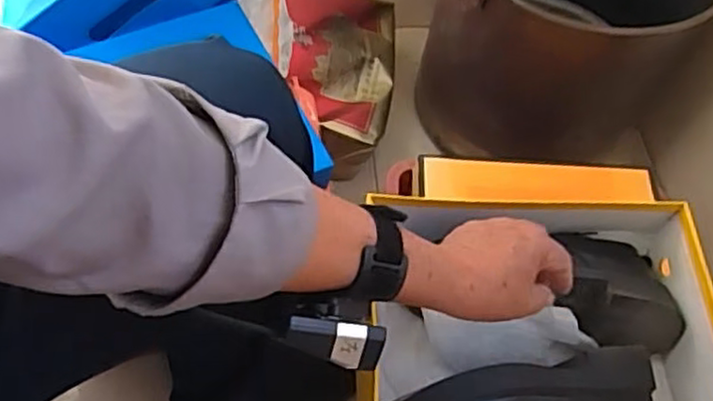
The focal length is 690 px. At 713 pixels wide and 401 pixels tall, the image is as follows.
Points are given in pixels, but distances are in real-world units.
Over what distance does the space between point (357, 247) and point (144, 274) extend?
0.13 m

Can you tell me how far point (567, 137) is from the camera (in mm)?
949

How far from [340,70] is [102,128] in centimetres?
68.5

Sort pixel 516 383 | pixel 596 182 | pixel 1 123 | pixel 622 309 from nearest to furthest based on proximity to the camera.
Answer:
1. pixel 1 123
2. pixel 516 383
3. pixel 622 309
4. pixel 596 182

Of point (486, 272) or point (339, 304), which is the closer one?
point (339, 304)

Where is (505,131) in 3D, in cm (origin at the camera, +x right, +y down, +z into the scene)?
(20.2, -9.5, 97.3)

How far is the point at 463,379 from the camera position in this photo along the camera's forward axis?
0.54 metres

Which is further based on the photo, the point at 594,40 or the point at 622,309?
the point at 594,40

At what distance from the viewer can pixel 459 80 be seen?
3.115 ft

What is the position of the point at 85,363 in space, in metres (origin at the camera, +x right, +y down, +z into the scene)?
(-0.183, 0.110, 0.455)

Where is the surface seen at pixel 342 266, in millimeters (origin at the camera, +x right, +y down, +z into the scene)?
(-9, 38, 402)

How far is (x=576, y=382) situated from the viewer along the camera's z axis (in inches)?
22.53

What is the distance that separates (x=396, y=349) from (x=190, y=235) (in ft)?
1.16

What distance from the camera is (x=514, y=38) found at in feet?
2.73

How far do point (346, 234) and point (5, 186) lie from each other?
20.0 cm

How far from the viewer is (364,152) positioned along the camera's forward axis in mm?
912

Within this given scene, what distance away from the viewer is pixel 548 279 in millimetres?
552

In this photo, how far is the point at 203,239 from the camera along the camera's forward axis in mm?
327

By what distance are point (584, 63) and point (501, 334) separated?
1.195ft

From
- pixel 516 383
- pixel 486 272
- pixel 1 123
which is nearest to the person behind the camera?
pixel 1 123

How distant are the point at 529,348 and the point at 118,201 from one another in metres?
0.46

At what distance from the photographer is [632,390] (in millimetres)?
578

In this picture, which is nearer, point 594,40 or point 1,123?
point 1,123
